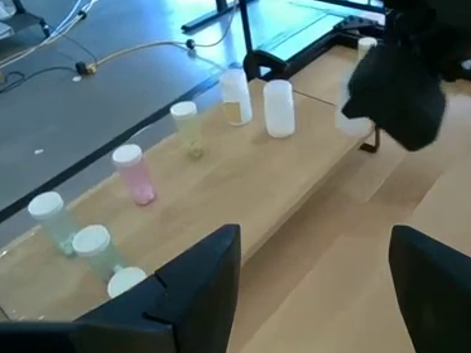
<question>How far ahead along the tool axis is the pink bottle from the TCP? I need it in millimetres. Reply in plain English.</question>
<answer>That'd be 268 mm.</answer>
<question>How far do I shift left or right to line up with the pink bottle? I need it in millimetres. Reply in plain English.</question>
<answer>Roughly 152 mm left.</answer>
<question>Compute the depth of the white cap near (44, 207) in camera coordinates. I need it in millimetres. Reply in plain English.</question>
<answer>Roughly 339 mm from the viewpoint.</answer>
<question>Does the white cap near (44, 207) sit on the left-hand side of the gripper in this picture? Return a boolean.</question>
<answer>true</answer>
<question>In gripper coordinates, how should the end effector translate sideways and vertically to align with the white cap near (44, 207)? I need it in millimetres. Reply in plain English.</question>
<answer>Shift 206 mm left and 83 mm down.</answer>
